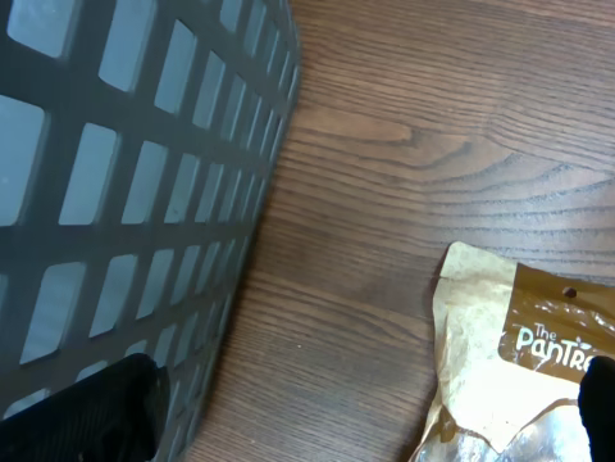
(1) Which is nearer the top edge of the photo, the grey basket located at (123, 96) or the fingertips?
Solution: the grey basket located at (123, 96)
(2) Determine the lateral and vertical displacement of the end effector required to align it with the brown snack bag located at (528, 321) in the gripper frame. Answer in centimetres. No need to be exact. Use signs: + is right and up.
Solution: [+10, -8]
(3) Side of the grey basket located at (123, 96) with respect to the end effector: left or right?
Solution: left
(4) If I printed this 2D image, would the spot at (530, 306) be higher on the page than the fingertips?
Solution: yes
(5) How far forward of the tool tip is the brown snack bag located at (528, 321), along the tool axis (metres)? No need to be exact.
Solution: 0.12
